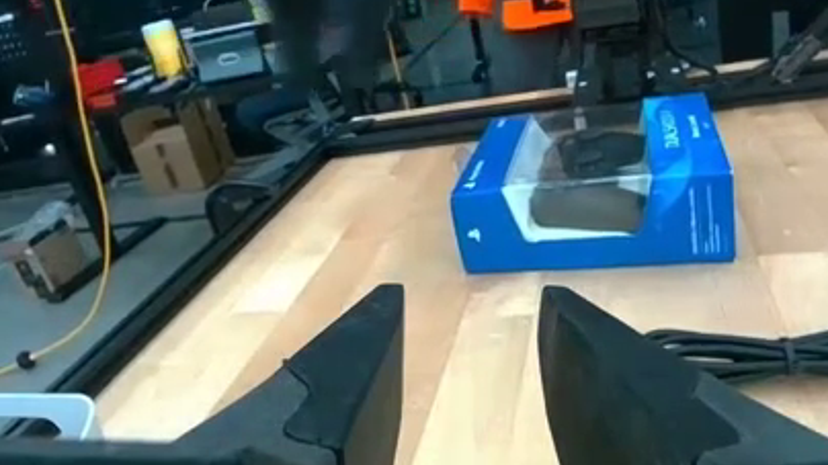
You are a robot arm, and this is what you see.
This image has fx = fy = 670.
Q: Forward gap along the gripper's pointing direction between gripper tips and the blue box at (595, 187)? Give it in inches. A rough figure will do.
A: 13
Q: Measure the sideways offset of the blue box at (595, 187) from the jaws. Give it in inches. A rough figure will do.
A: right 4
